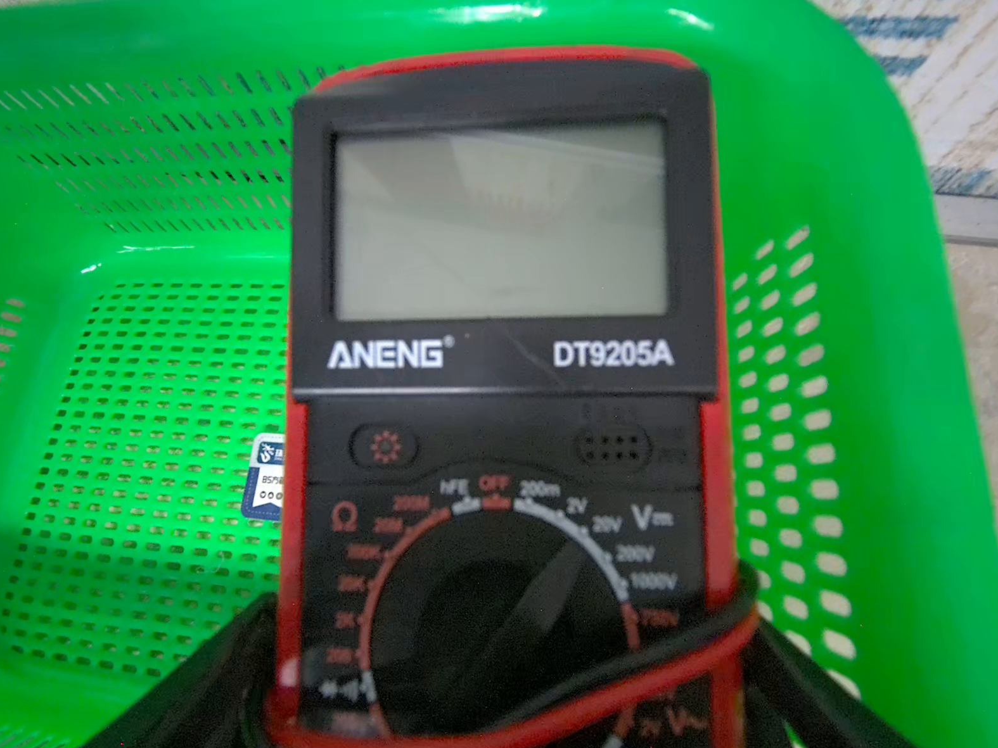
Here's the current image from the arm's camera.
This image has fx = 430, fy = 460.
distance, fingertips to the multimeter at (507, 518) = 3 cm
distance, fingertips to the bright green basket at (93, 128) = 23 cm
